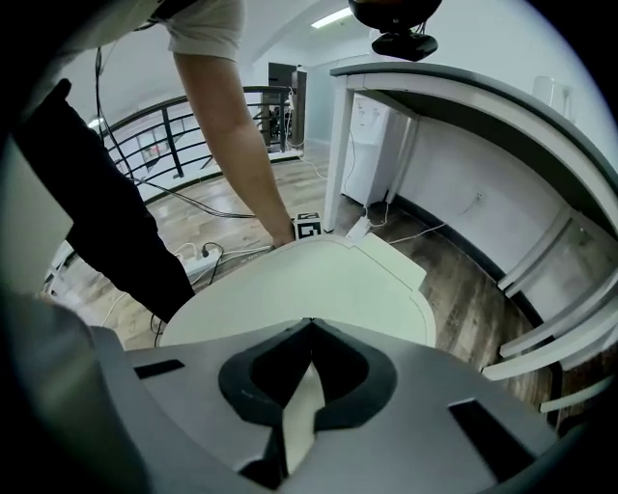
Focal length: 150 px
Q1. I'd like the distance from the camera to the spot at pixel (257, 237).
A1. approx. 78.9 cm

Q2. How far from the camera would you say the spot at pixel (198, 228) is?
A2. approx. 83.1 cm

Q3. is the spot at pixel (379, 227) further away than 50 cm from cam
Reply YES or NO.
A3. YES

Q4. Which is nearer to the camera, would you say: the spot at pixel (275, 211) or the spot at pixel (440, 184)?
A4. the spot at pixel (275, 211)

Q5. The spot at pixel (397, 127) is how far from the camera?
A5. approx. 68.1 cm

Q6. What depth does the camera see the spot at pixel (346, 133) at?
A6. approx. 47.5 cm

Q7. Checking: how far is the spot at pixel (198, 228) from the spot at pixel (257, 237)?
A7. approx. 46.4 cm

